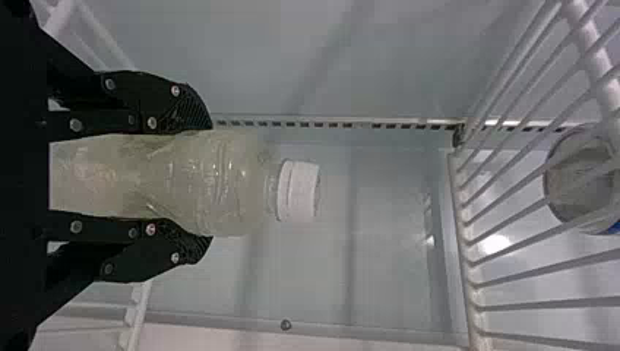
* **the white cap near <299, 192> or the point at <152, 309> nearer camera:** The white cap near <299, 192>
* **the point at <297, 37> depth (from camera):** 222 mm
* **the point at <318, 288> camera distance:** 293 mm
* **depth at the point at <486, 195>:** 299 mm
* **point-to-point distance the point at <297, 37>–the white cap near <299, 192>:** 129 mm
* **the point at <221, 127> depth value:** 328 mm
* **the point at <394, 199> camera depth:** 322 mm
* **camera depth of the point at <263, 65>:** 249 mm
